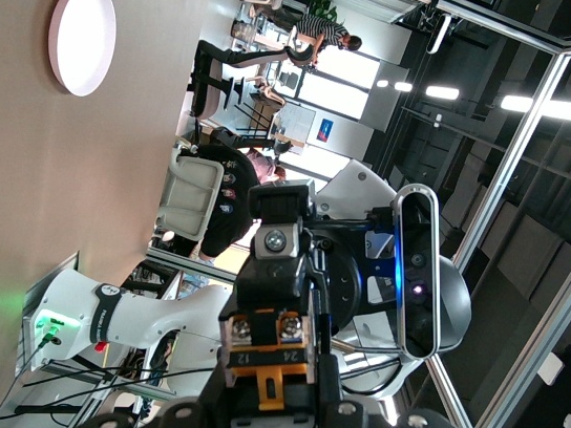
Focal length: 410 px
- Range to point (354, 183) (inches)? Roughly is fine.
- 12 inches
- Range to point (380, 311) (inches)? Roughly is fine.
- 11 inches
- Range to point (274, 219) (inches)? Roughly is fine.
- 6 inches
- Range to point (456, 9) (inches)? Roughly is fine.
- 47 inches
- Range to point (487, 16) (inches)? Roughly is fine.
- 47 inches
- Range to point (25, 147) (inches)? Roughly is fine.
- 26 inches
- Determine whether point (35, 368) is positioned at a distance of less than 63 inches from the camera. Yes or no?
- yes
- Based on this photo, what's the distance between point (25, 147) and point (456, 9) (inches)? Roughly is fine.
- 46 inches
